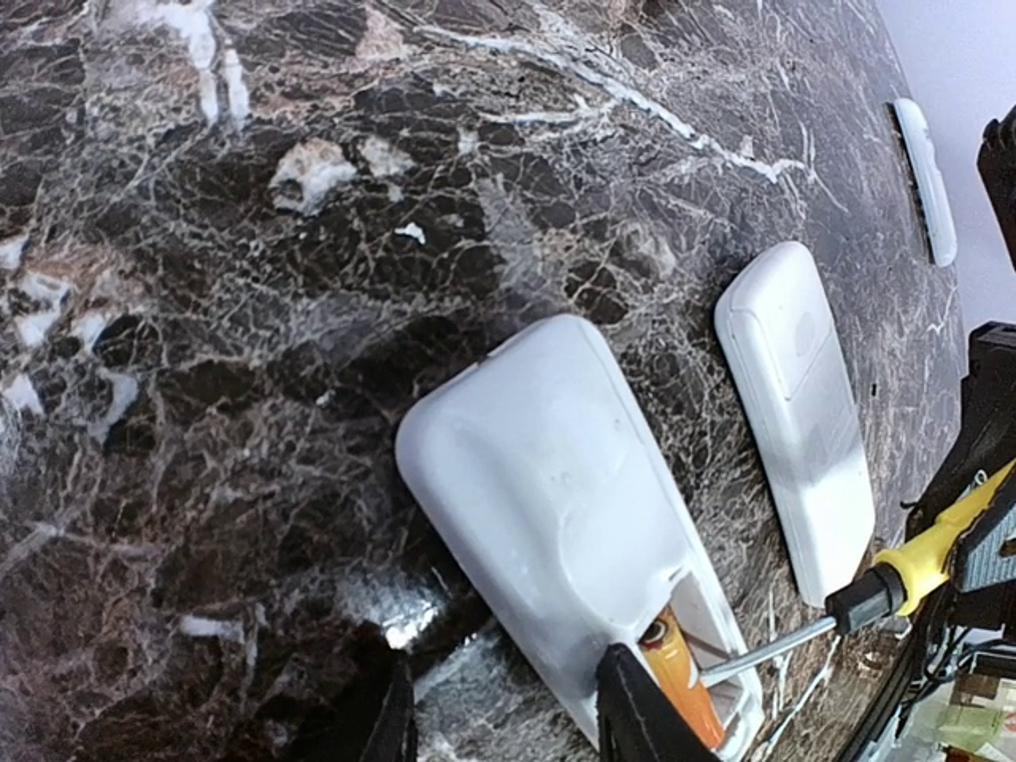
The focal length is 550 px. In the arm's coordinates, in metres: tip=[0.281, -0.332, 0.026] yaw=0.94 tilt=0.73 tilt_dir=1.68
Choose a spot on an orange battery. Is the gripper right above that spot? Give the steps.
Orange battery: at (664, 650)
Spot straight below the gripper: (468, 646)
Gap right in the picture ≈ 0.029 m
Gap up in the picture ≈ 0.000 m
Picture right, in the arm's axes = (cos(yaw), sin(yaw)) = (cos(0.94), sin(0.94)) = (0.590, 0.808)
Picture up, in the arm's axes = (-sin(yaw), cos(yaw)) = (-0.808, 0.590)
Move = gap right * picture right + gap up * picture up = 0.029 * (0.590, 0.808) + 0.000 * (-0.808, 0.590) = (0.017, 0.023) m
Goal = tip + move = (0.281, -0.332) + (0.017, 0.023) = (0.298, -0.309) m
Distance to move = sqrt(0.017^2 + 0.023^2) = 0.029 m
Lined up (within 0.02 m)? 0.029 >= 0.02, so no
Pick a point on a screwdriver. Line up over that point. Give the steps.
Screwdriver: at (908, 572)
Spot straight below the gripper: (468, 646)
Gap right in the picture ≈ 0.091 m
Gap up in the picture ≈ 0.006 m
Picture right, in the arm's axes = (cos(yaw), sin(yaw)) = (cos(0.94), sin(0.94)) = (0.590, 0.808)
Picture up, in the arm's axes = (-sin(yaw), cos(yaw)) = (-0.808, 0.590)
Move = gap right * picture right + gap up * picture up = 0.091 * (0.590, 0.808) + 0.006 * (-0.808, 0.590) = (0.049, 0.077) m
Goal = tip + move = (0.281, -0.332) + (0.049, 0.077) = (0.330, -0.255) m
Distance to move = sqrt(0.049^2 + 0.077^2) = 0.091 m
Lined up to begin with (within 0.02 m)? 0.091 >= 0.02, so no
